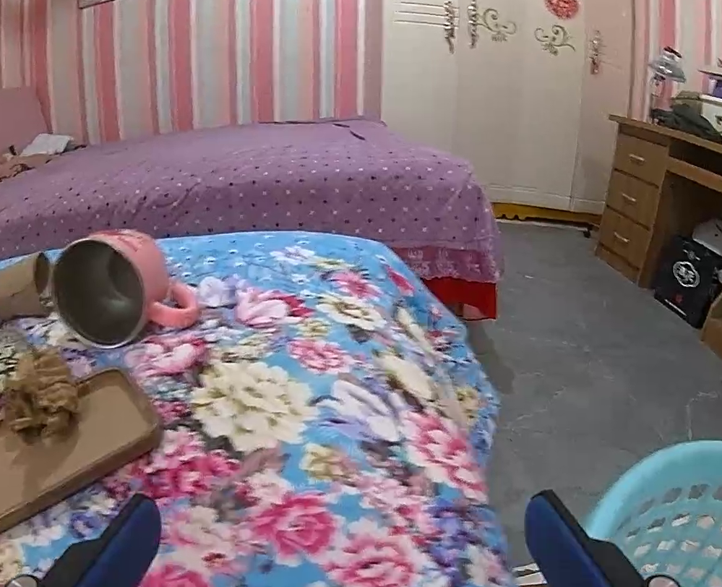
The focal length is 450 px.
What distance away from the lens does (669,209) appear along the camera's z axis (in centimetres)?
158.7

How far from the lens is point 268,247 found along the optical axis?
391mm

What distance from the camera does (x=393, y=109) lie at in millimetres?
2178

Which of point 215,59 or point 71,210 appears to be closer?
point 71,210

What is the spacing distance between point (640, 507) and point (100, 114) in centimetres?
324.0

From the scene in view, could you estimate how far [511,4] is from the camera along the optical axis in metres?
1.99

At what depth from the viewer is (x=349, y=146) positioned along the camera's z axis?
3.893 feet

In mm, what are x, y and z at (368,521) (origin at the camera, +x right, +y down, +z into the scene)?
(4, 89, 159)

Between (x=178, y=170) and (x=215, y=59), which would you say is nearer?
(x=178, y=170)

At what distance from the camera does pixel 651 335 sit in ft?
4.44

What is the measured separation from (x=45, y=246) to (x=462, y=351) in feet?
3.30

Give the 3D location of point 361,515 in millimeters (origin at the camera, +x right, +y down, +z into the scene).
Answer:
(1, 88, 161)

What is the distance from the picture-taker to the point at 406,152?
42.97 inches

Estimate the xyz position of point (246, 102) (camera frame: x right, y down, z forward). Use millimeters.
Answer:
(-705, -1249, 2616)

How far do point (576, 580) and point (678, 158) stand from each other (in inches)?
79.80

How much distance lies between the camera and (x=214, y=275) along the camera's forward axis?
35.2cm

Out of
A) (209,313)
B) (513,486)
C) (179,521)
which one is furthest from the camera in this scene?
(513,486)

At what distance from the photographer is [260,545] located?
144mm

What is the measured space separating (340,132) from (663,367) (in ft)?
4.53

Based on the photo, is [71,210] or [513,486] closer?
[513,486]

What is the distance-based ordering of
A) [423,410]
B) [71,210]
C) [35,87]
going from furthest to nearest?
[35,87], [71,210], [423,410]

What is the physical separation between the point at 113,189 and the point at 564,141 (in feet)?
7.77

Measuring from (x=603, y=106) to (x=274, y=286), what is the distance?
273.7cm
